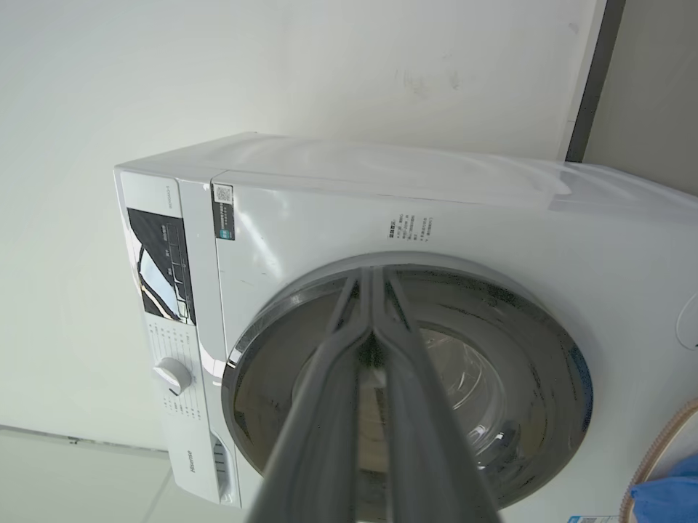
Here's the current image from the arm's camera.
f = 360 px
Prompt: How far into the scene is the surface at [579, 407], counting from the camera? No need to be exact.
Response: ~17 inches

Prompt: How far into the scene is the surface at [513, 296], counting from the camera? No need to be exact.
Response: ~15 inches

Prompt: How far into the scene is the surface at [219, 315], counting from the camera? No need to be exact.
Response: ~19 inches

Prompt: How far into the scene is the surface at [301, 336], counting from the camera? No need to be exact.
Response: ~17 inches

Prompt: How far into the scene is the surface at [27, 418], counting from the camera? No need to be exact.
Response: ~59 inches

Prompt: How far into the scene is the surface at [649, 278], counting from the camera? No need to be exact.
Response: ~16 inches

